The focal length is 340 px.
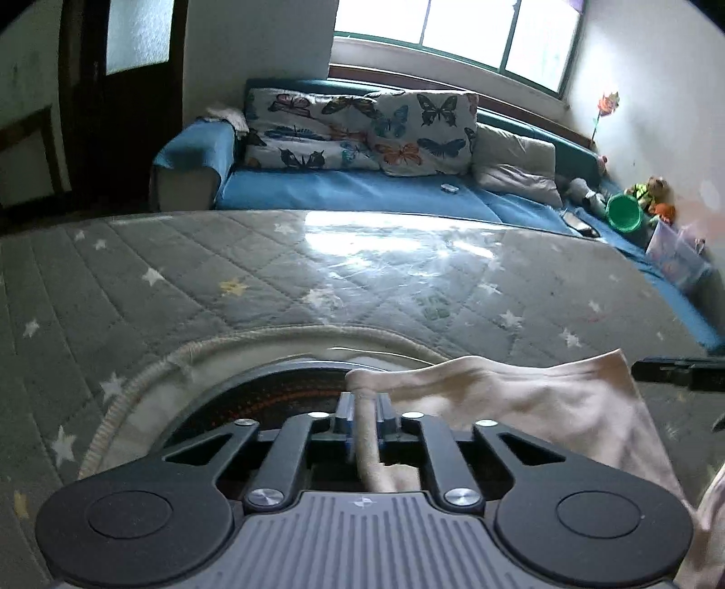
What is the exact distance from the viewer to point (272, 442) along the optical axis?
0.09 m

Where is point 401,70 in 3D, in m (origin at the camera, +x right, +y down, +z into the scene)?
(0.260, -1.744, 1.853)

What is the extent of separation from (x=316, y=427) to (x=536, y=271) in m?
0.37

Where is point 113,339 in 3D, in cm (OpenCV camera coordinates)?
(-19.6, 1.5, 20.9)

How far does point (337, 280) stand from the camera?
300mm

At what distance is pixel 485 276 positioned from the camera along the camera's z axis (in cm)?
34.5

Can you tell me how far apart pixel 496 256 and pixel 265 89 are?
1501mm

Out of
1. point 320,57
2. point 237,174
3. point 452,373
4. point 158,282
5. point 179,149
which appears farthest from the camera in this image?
point 320,57

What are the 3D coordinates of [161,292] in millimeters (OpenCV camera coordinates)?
(-175, -24, 253)

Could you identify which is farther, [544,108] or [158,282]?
[544,108]

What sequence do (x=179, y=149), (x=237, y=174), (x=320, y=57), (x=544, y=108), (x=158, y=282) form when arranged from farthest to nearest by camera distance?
(x=544, y=108) → (x=320, y=57) → (x=237, y=174) → (x=179, y=149) → (x=158, y=282)

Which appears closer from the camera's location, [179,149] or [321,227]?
[321,227]

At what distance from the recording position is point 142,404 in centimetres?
18.1

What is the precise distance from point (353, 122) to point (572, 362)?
1488 millimetres

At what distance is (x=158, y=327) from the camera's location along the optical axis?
22.7cm

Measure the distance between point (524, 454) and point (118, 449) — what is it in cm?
21.3

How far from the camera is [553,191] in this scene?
1.59 m

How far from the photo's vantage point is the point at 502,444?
0.266 ft

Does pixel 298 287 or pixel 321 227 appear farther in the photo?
pixel 321 227

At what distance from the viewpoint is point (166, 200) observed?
0.92 metres

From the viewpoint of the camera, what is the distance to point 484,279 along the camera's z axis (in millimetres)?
341

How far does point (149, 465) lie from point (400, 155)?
160.9 centimetres

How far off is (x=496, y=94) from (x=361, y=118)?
1.46 metres
